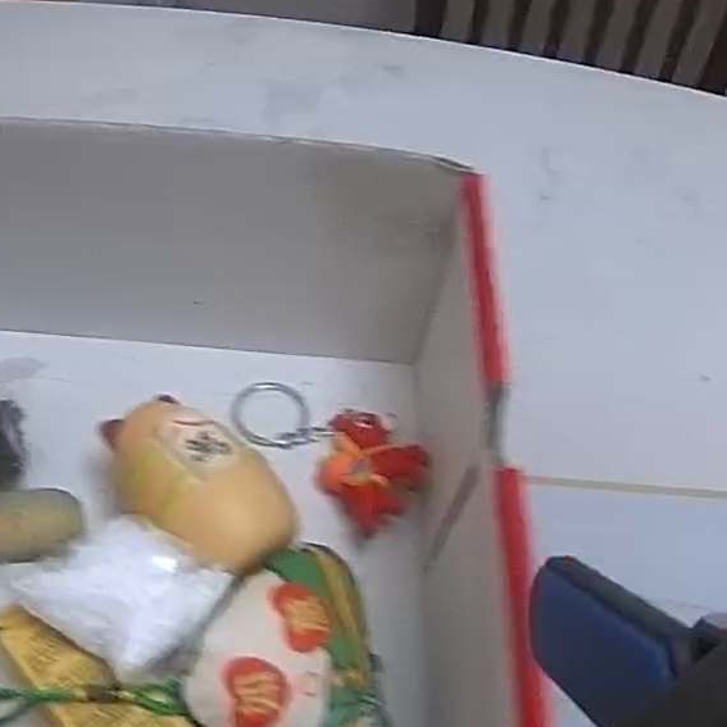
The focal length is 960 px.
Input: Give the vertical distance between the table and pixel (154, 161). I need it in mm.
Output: 98 millimetres
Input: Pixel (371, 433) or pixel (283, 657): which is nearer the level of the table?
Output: pixel (371, 433)
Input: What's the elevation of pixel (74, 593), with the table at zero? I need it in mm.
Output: 52 millimetres
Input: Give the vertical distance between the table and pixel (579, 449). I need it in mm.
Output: 0 millimetres
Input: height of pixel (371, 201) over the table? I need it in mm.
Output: 91 millimetres
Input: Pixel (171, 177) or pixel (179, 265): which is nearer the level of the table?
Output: pixel (179, 265)
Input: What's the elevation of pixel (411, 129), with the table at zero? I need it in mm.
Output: 0 millimetres
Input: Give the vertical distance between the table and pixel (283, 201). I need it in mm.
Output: 86 millimetres
